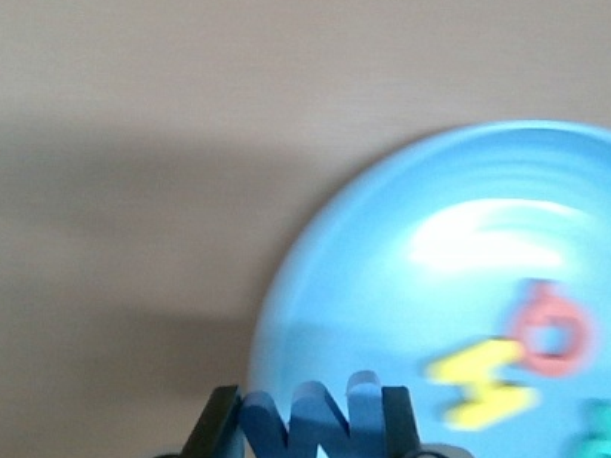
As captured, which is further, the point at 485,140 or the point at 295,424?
the point at 485,140

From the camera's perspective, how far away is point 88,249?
0.227 meters

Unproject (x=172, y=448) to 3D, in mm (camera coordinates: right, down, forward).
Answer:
(-52, 87, 235)

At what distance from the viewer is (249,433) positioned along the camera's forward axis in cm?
14.7

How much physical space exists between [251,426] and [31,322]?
124mm

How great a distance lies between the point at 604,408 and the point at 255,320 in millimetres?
148

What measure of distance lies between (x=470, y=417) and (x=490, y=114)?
121 mm

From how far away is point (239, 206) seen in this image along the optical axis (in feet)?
0.742

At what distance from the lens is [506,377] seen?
23.0 cm

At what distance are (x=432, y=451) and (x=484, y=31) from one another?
168 mm

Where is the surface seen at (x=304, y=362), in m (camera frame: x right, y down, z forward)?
(0.000, 0.050, 0.219)

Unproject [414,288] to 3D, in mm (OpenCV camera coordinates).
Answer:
(43, 23, 226)

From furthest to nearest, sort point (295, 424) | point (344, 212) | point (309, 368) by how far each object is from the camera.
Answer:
point (309, 368) → point (344, 212) → point (295, 424)

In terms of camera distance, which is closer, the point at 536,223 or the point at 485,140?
the point at 485,140

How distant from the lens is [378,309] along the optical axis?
22.6 centimetres

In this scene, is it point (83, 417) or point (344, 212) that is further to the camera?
point (83, 417)

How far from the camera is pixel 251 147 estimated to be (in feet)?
0.736

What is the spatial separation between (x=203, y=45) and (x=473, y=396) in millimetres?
175

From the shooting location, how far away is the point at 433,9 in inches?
8.69

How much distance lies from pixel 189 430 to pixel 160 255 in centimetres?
7.1

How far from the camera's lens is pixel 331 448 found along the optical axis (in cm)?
14.5

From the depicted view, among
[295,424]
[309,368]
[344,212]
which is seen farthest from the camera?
[309,368]

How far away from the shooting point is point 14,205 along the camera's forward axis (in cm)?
22.5
